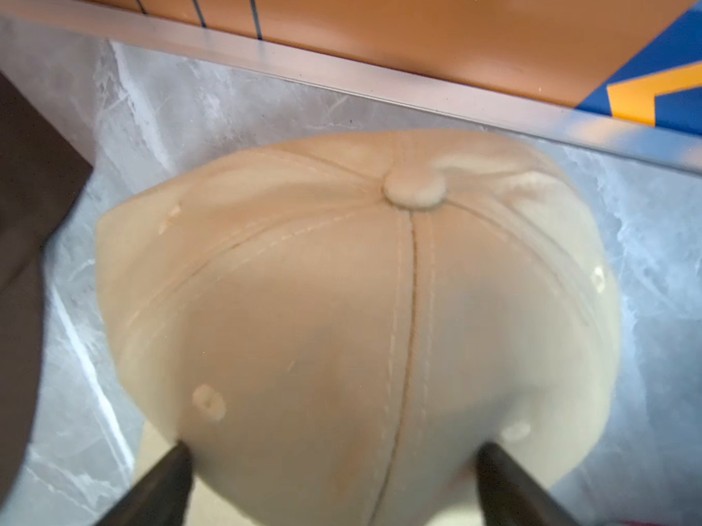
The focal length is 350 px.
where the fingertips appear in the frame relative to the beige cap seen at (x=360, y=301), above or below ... below
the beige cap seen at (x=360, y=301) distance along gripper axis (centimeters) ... 0.8
